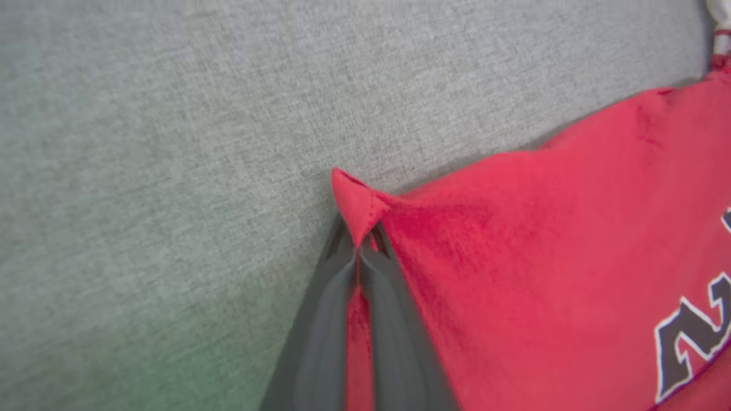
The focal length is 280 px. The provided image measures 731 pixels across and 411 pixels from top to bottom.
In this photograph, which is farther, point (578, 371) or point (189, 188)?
point (578, 371)

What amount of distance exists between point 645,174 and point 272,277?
6.62 inches

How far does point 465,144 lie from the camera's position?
0.102 m

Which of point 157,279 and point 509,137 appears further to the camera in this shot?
point 509,137

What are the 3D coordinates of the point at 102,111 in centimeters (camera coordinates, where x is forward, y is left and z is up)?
(7.7, 7.4, 2.4)

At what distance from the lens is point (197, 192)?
3.19 inches

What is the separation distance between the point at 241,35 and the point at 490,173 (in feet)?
0.312

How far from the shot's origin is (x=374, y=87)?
9.5cm

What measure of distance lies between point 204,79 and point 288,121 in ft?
0.090

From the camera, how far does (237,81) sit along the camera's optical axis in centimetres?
8.5

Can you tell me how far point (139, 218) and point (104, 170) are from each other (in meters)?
0.017

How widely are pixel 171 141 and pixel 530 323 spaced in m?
0.138

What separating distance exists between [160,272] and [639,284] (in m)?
0.187

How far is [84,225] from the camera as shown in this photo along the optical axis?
7.4cm

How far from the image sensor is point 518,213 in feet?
0.338

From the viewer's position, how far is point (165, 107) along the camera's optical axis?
3.16 inches

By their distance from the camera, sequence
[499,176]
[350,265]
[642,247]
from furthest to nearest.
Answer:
[642,247], [499,176], [350,265]

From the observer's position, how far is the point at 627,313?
115 mm

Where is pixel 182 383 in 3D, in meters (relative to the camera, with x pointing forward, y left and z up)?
(0.078, 0.052, -0.054)

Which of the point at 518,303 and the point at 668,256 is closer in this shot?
the point at 518,303

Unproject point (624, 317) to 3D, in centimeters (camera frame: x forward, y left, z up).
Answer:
(11.5, -11.2, -5.2)

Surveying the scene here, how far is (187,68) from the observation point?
8.2 centimetres

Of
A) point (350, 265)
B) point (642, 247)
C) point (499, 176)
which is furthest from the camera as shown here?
point (642, 247)
